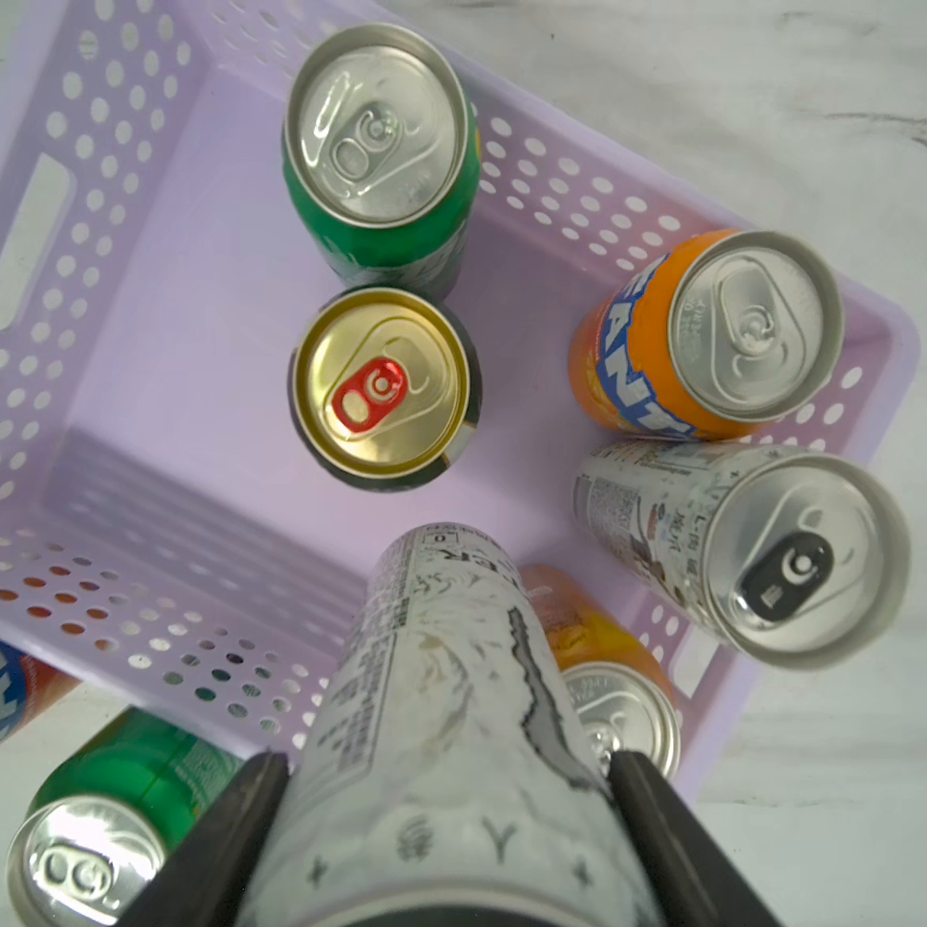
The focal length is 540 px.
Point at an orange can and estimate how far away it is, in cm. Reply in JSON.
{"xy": [710, 349], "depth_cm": 16.9}
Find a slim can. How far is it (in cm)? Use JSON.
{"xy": [768, 535], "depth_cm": 14.2}
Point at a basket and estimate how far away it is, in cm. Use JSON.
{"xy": [89, 488], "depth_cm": 27.8}
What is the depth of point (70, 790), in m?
0.18
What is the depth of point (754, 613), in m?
0.14
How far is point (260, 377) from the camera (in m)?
0.28
